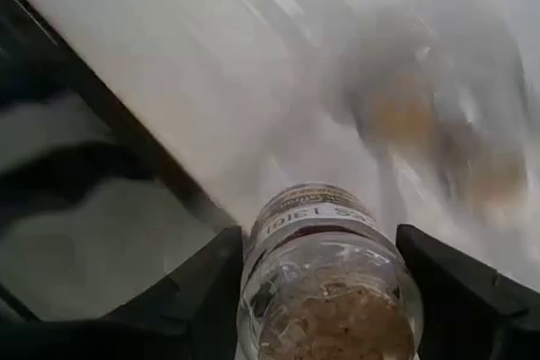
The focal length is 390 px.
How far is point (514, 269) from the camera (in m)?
0.268
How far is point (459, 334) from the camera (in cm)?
7.1
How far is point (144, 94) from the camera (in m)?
0.276
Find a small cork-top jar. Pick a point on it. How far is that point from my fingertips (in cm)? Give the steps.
Where the fingertips would meet: pixel (321, 242), depth ≈ 10.9 cm
Small cork-top jar: pixel (330, 295), depth ≈ 7.5 cm
Forward = object depth − fingertip depth = 7.5 − 10.9 = -3.4 cm
Right of the fingertips ≈ -0.2 cm
Down from the fingertips ≈ 0.4 cm
Total distance = √(forward² + right² + down²) = √((-3.4)² + (-0.2)² + 0.4²) = 3.4 cm
